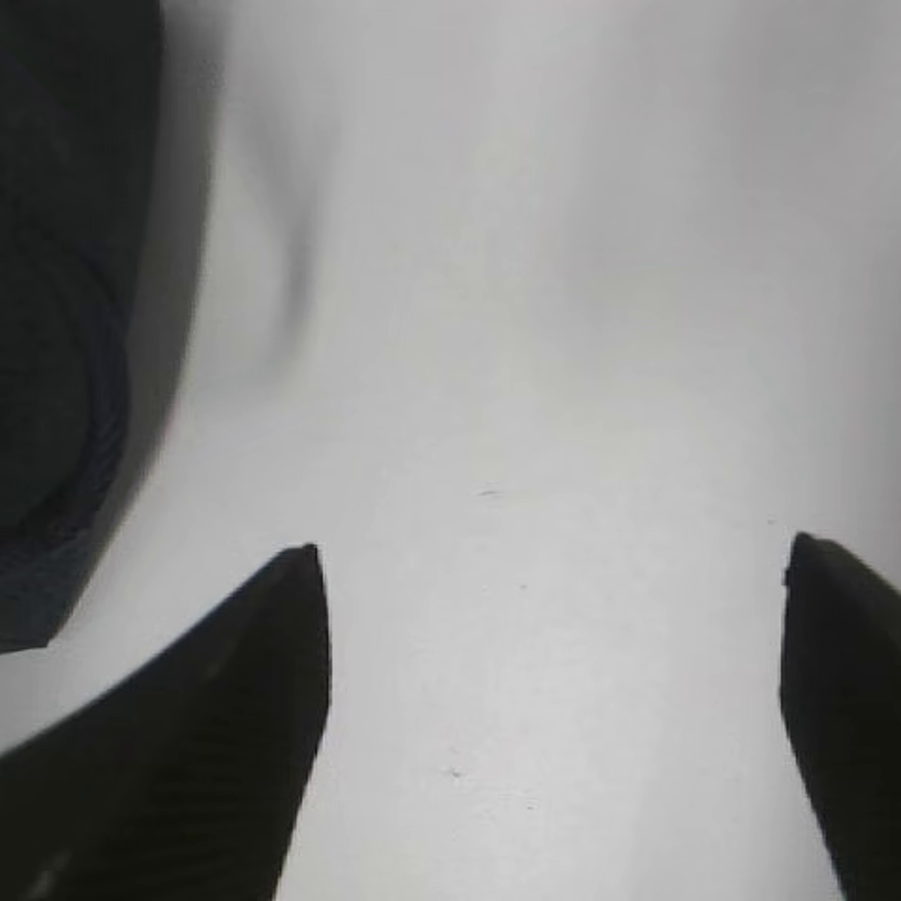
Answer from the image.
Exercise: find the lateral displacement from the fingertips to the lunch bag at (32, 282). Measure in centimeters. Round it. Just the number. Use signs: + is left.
15

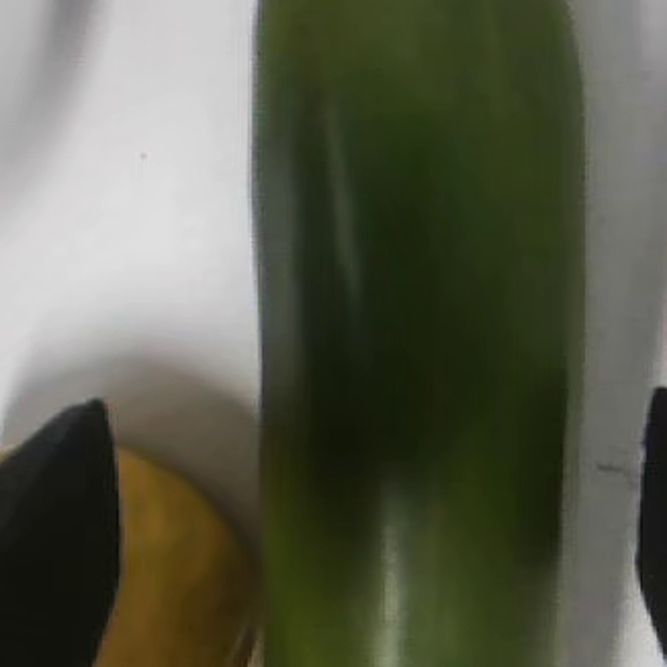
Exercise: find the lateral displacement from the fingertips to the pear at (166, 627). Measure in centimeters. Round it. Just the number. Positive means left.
3

